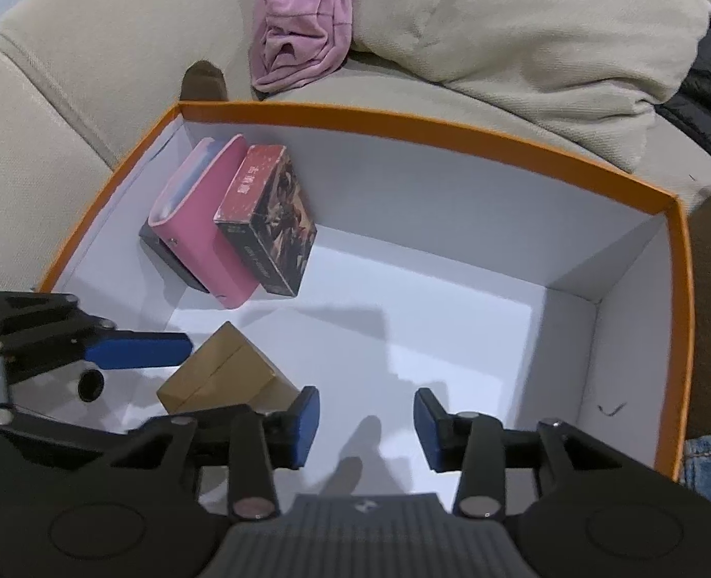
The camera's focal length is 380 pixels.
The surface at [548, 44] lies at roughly 25.5 centimeters from the camera.
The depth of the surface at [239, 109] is 19.9 centimeters.
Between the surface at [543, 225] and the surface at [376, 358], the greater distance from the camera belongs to the surface at [376, 358].
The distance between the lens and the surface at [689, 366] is 10.0 centimeters.
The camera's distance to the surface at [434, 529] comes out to 4.9 centimeters.
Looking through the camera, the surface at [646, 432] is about 11.4 centimeters away.
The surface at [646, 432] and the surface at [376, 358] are 15.9 centimeters apart.
